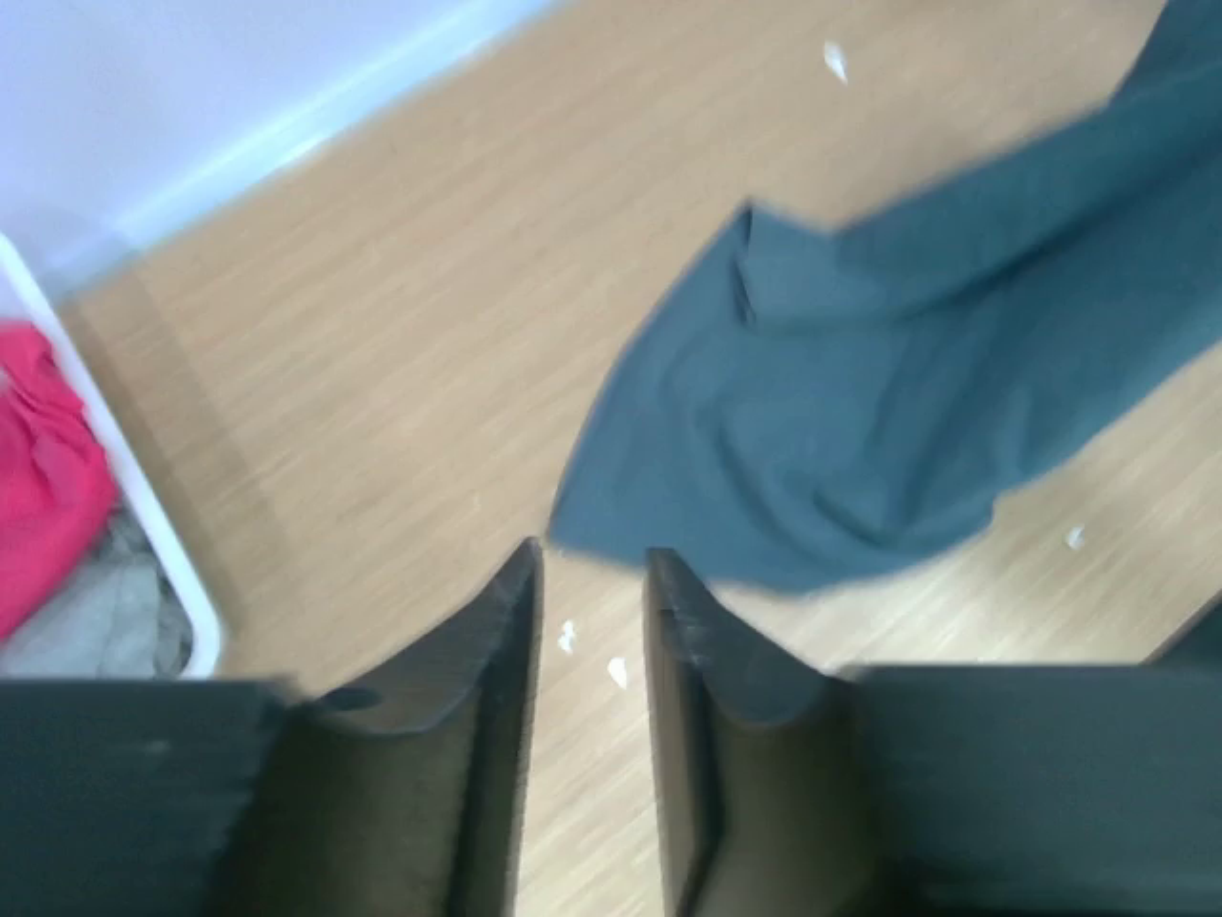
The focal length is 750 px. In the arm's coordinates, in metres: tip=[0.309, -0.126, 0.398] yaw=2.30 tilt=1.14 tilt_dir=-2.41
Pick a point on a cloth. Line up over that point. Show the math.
Cloth: pixel (821, 415)
Spot straight below the gripper: (606, 631)
Offset right in the picture ≈ 0.156 m
Offset up in the picture ≈ 0.150 m
Picture right, in the arm's axes = (cos(yaw), sin(yaw)) = (cos(2.30), sin(2.30)) = (-0.666, 0.746)
Picture up, in the arm's axes = (-sin(yaw), cos(yaw)) = (-0.746, -0.666)
Move = offset right × picture right + offset up × picture up = 0.156 × (-0.666, 0.746) + 0.150 × (-0.746, -0.666) = (-0.216, 0.016) m
Target = tip + move = (0.309, -0.126) + (-0.216, 0.016) = (0.093, -0.110) m
Length of the move = √((-0.216)² + 0.016²) = 0.217 m
Lined up before moving (within 0.02 m)? 0.217 ≥ 0.02, so no
